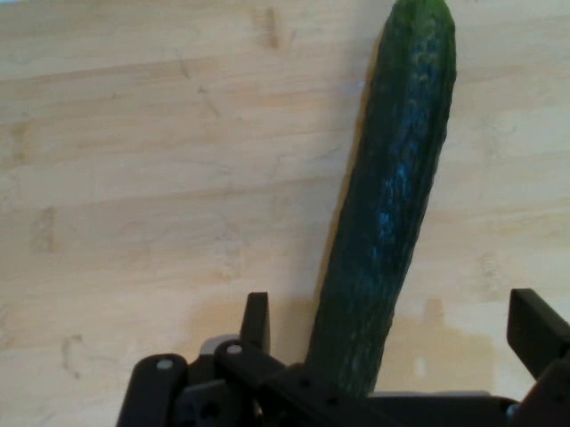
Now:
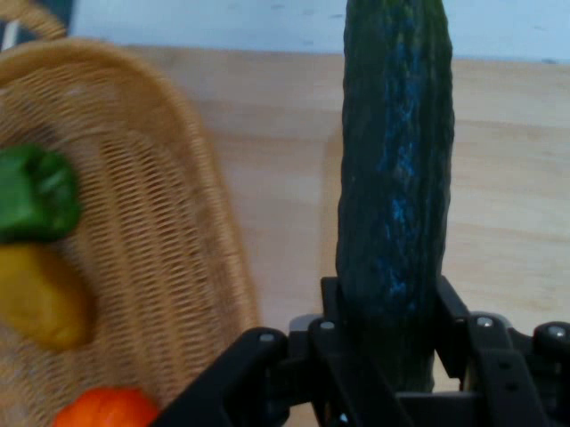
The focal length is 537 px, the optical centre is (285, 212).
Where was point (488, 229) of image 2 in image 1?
[170, 200]
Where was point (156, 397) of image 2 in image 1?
out of view
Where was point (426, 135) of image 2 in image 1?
moved
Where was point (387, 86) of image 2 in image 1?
moved
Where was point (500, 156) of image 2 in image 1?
[166, 108]
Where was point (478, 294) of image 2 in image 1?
[174, 284]
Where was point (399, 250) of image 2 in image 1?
moved
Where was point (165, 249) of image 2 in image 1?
out of view
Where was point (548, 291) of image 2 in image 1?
[249, 258]
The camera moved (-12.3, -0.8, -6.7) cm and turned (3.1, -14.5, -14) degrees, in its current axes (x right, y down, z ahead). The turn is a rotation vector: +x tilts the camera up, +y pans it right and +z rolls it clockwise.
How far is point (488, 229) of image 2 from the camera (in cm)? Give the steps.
In image 1: (170, 200)
Lens distortion: small
With the camera's turn undone = (170, 200) rotated by (-3.1, 14.5, 14) degrees = (309, 218)
Parallax in x = 309 - 488 = -179 px
Pixels from centre = 309 - 285 = 24 px
Depth = (focal length * move right - pixels from centre * move ahead) / parallax = (537 * (-12.3) - 24 * (-6.7)) / (-179) = (-6605.1 - (-160.8)) / (-179) = -6444.3 / (-179) = 36.0 cm
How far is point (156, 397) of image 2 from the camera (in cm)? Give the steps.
In image 1: out of view, so can't triangulate
Estimated depth ≈ 39.3 cm
